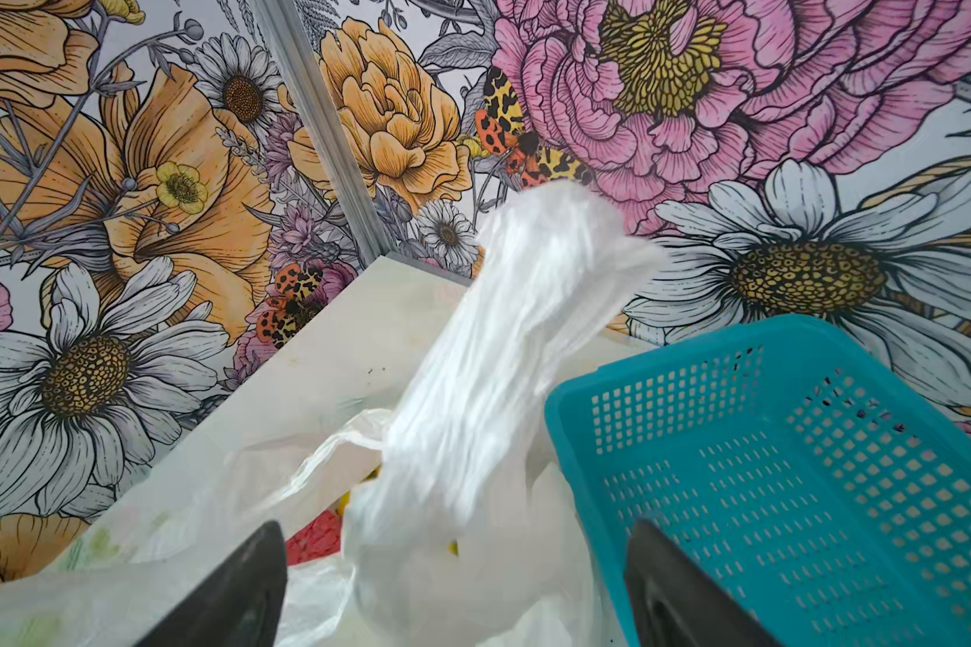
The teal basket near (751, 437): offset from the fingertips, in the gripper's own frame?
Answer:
Right: 30.3 centimeters; down: 18.9 centimeters; forward: 23.7 centimeters.
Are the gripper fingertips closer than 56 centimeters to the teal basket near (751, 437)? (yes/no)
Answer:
Yes.
